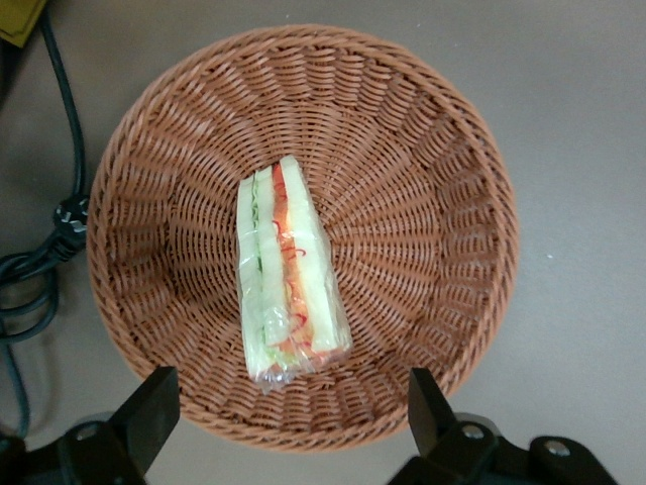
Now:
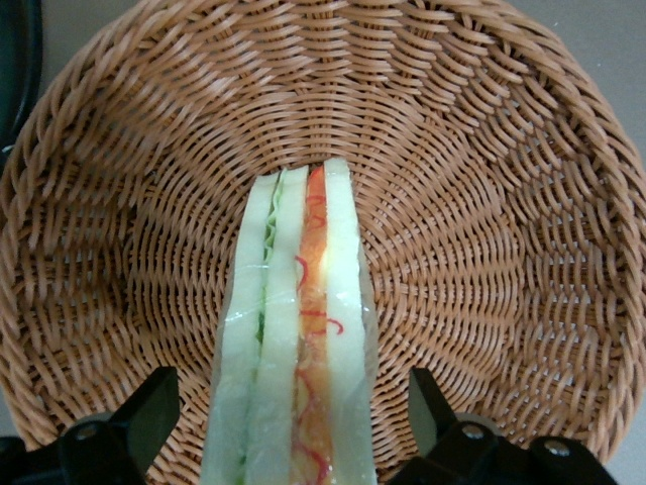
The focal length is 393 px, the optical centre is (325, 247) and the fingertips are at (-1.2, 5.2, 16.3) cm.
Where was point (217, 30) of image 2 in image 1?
[192, 96]
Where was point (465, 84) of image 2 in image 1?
[359, 86]
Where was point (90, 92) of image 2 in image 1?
[127, 154]
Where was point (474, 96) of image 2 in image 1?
[368, 92]
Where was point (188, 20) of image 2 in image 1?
[173, 95]
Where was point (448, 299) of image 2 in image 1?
[387, 230]
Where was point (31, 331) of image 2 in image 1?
[125, 310]
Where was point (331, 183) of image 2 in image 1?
[286, 172]
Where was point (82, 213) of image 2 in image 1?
[136, 232]
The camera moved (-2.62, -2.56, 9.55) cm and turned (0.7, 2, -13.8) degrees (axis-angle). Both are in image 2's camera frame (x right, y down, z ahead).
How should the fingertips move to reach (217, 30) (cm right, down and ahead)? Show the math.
Match in image 1: (192, 96)
Lens distortion: small
Corrected for the turn = (192, 96) rotated by (-0.7, -2, 13.8) degrees = (217, 71)
Shift in y = 71 − 30 = 41 px
Pixels from centre = 71 − 247 = -176 px
Depth = (focal length × move down − pixels from centre × move ahead) / shift = (393 × (-2.56) − (-176) × 9.55) / 41 = (-1006.08 − (-1680.8)) / 41 = 674.72 / 41 = 16.5 cm
Right of the camera = (x − centre x) × depth / focal length = (217 − 325) × 16.5 / 393 = -4.5 cm
Down from the camera = (y − centre y) × depth / focal length = (30 − 247) × 16.5 / 393 = -9.1 cm
From the fingertips = (right, down, depth) − fingertips = (-4.5, -9.1, 16.5) − (-1.2, 5.2, 16.3) = (-3.3, -14.3, 0.2) cm
Is that point where the fingertips would close? no
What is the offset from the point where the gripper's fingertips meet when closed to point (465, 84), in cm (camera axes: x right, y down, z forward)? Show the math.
Match in image 1: (359, 86)
Lens distortion: small
Corrected for the turn = (359, 86) rotated by (-0.7, -2, 13.8) degrees = (382, 103)
Shift in x = 382 − 465 = -83 px
Pixels from centre = 382 − 325 = 57 px
Depth = (focal length × move right − pixels from centre × move ahead) / shift = (393 × (-2.62) − 57 × 9.55) / (-83) = (-1029.66 − 544.35) / (-83) = -1574.01 / (-83) = 19.0 cm
Right of the camera = (x − centre x) × depth / focal length = (465 − 325) × 19.0 / 393 = 6.8 cm
Down from the camera = (y − centre y) × depth / focal length = (84 − 247) × 19.0 / 393 = -7.9 cm
From the fingertips = (right, down, depth) − fingertips = (6.8, -7.9, 19.0) − (-1.2, 5.2, 16.3) = (8.0, -13.1, 2.7) cm
Is that point where the fingertips would close? no
